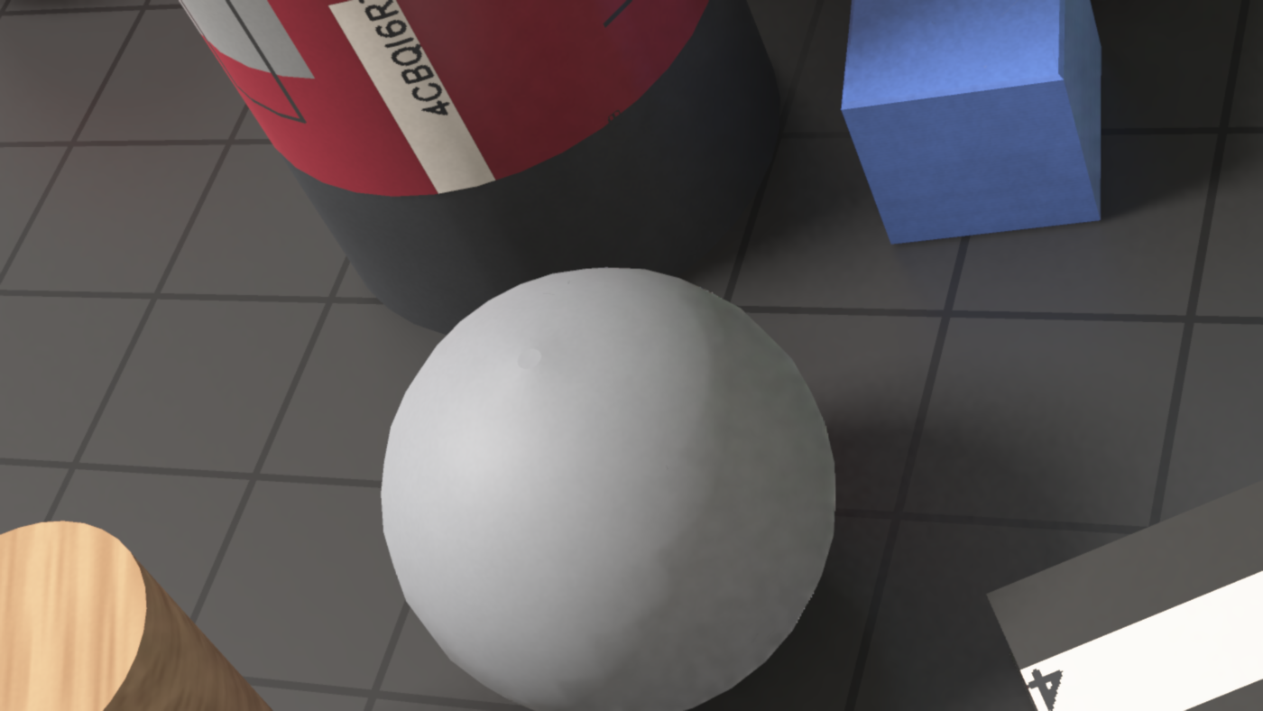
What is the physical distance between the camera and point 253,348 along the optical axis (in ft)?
1.407

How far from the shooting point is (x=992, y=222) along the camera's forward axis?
1.262 feet

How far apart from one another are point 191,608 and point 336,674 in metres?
0.035

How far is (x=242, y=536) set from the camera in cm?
40.1

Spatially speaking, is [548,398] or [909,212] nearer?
[548,398]

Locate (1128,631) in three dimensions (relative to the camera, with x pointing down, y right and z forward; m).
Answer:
(0.038, 0.068, 0.314)

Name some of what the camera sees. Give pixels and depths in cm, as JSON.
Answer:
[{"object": "ball", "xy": [608, 494], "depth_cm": 30.3}]

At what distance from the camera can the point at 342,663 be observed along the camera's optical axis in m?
0.377

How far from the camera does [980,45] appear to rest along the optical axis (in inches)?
14.36

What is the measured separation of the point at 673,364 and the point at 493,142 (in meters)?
0.074

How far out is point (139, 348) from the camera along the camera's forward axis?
43.9cm

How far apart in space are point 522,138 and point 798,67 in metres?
0.077

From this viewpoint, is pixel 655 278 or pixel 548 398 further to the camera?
pixel 655 278

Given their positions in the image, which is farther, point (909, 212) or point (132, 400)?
point (132, 400)

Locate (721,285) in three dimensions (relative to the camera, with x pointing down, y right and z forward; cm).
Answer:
(-1.2, 1.6, 40.0)

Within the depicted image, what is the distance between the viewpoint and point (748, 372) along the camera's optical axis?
0.317 m

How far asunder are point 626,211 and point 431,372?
0.076 meters

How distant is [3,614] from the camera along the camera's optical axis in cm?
31.1
